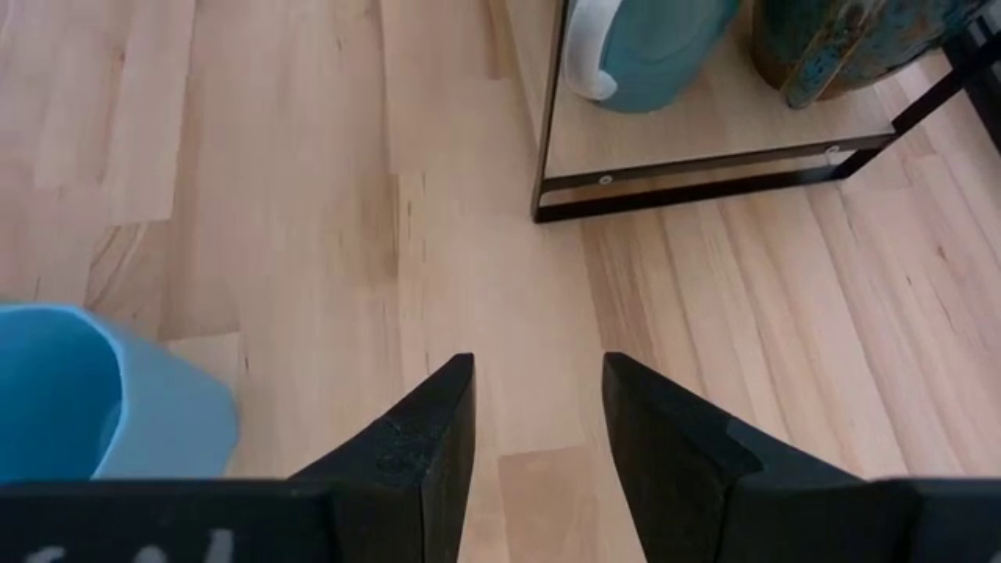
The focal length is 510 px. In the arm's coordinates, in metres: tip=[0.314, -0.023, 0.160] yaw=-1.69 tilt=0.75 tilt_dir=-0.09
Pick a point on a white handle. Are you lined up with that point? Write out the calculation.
White handle: at (591, 24)
Spot straight below the gripper: (526, 445)
Error right in the image ≈ 0.022 m
Error up in the image ≈ 0.129 m
Image right, in the arm's axes = (cos(yaw), sin(yaw)) = (cos(-1.69), sin(-1.69)) = (-0.119, -0.993)
Image up, in the arm's axes = (-sin(yaw), cos(yaw)) = (0.993, -0.119)
Move = error right · image right + error up · image up = 0.022 · (-0.119, -0.993) + 0.129 · (0.993, -0.119) = (0.125, -0.037) m
Goal = tip + move = (0.314, -0.023) + (0.125, -0.037) = (0.439, -0.060) m
Length of the move = √(0.125² + (-0.037)²) = 0.130 m
Lined up (within 0.02 m)? 0.130 ≥ 0.02, so no
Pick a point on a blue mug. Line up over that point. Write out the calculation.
Blue mug: at (88, 416)
Spot straight below the gripper: (526, 445)
Error right in the image ≈ -0.223 m
Error up in the image ≈ 0.011 m
Image right, in the arm's axes = (cos(yaw), sin(yaw)) = (cos(-1.69), sin(-1.69)) = (-0.119, -0.993)
Image up, in the arm's axes = (-sin(yaw), cos(yaw)) = (0.993, -0.119)
Move = error right · image right + error up · image up = -0.223 · (-0.119, -0.993) + 0.011 · (0.993, -0.119) = (0.037, 0.220) m
Goal = tip + move = (0.314, -0.023) + (0.037, 0.220) = (0.351, 0.197) m
Length of the move = √(0.037² + 0.220²) = 0.223 m
Already lined up (within 0.02 m)? 0.223 ≥ 0.02, so no
